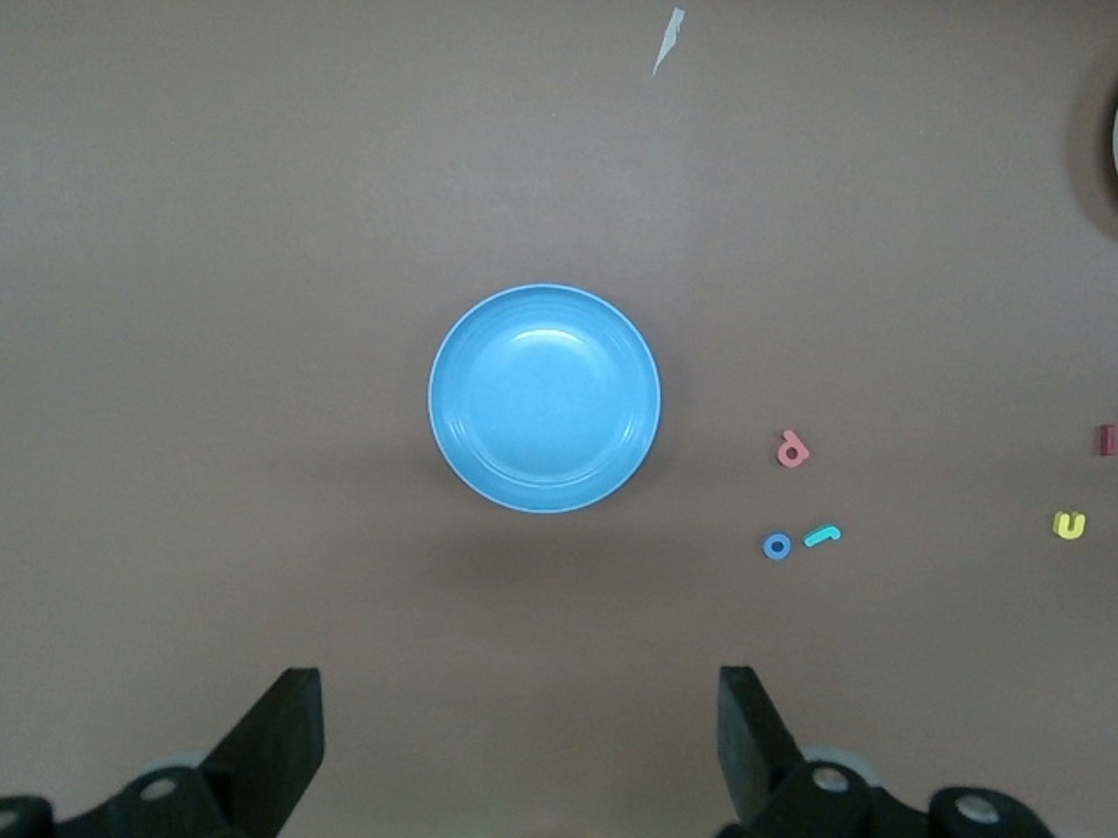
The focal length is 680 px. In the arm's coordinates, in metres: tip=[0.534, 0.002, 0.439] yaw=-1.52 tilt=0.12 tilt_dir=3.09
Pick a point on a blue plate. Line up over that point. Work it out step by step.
Blue plate: pixel (545, 383)
Going straight down, the gripper lands at: (558, 392)
Offset right in the image ≈ -0.011 m
Offset up in the image ≈ 0.009 m
Image right, in the arm's axes = (cos(yaw), sin(yaw)) = (cos(-1.52), sin(-1.52)) = (0.051, -0.999)
Image up, in the arm's axes = (-sin(yaw), cos(yaw)) = (0.999, 0.051)
Move = offset right * image right + offset up * image up = -0.011 * (0.051, -0.999) + 0.009 * (0.999, 0.051) = (0.008, 0.011) m
Target = tip + move = (0.534, 0.002) + (0.008, 0.011) = (0.542, 0.013) m
Distance to move = sqrt(0.008^2 + 0.011^2) = 0.014 m
Lined up to begin with (within 0.02 m)? 0.014 < 0.02, so yes
